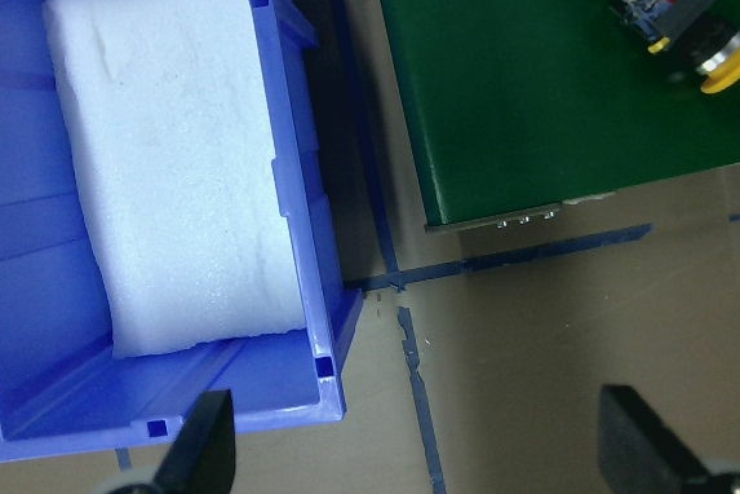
**Question:** Which side of the fingers is the white foam sheet at pixel (156, 54) on, and how far over?
**Answer:** left by 157 millimeters

**Question:** I'd like to know the vertical offset, gripper frame, from my fingers' line to the white foam sheet at pixel (156, 54).
**Answer:** up by 119 millimeters

**Question:** Would a 200 millimeters advance of the TCP along its approach vector fall short of the white foam sheet at pixel (156, 54)?
**Answer:** yes

